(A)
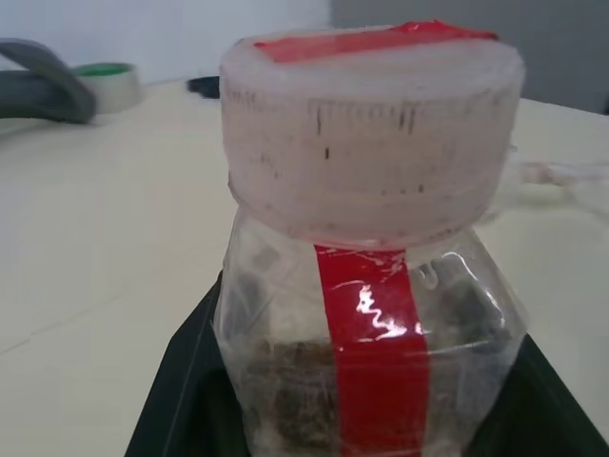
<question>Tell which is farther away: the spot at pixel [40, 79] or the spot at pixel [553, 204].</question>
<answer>The spot at pixel [40, 79].</answer>
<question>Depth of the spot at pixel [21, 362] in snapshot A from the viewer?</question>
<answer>Around 184 millimetres.</answer>
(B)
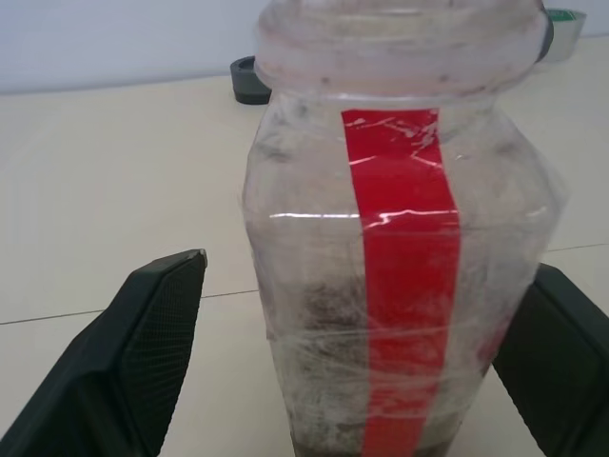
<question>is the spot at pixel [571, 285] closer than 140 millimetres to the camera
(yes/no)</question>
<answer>Yes.</answer>
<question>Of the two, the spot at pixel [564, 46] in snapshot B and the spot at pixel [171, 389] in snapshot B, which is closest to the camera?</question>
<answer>The spot at pixel [171, 389] in snapshot B.</answer>
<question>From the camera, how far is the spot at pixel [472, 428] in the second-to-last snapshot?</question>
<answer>Around 64 millimetres.</answer>
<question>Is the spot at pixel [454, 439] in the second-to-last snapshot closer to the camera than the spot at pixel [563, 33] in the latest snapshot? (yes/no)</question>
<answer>Yes.</answer>
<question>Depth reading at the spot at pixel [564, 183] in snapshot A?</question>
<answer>Around 330 millimetres.</answer>
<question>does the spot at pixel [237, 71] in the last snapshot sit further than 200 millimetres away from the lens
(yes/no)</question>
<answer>Yes.</answer>
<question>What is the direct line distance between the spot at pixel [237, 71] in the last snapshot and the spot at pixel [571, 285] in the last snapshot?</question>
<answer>Around 381 millimetres.</answer>
